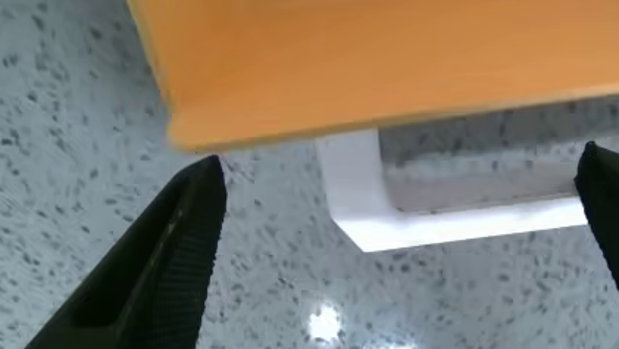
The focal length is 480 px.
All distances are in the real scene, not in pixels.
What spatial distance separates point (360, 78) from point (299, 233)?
9.2 cm

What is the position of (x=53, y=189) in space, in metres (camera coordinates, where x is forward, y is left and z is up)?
(0.159, 0.080, -0.005)

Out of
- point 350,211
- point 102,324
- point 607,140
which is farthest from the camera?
point 607,140

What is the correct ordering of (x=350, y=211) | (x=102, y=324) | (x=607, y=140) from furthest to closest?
(x=607, y=140), (x=350, y=211), (x=102, y=324)

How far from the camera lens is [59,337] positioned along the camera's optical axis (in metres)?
0.073

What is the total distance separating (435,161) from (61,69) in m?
0.111

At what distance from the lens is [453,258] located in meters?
0.171

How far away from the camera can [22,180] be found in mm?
157

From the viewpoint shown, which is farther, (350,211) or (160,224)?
(350,211)

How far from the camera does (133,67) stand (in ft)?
0.448

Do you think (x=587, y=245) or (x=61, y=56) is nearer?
(x=61, y=56)

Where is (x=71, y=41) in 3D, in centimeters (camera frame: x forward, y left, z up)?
(13.4, 6.2, 3.5)

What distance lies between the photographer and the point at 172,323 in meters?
0.089

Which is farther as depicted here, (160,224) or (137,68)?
(137,68)

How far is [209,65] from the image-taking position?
0.307ft

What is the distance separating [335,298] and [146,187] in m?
0.080

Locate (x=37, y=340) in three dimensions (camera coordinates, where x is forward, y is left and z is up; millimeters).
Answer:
(73, 40, -24)

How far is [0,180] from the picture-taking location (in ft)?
0.517

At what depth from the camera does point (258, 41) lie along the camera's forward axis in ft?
0.349

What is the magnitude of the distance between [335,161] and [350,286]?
3.27 inches

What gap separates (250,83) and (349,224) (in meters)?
0.048

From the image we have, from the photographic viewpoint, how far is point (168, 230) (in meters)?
0.093

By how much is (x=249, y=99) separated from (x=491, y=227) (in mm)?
76
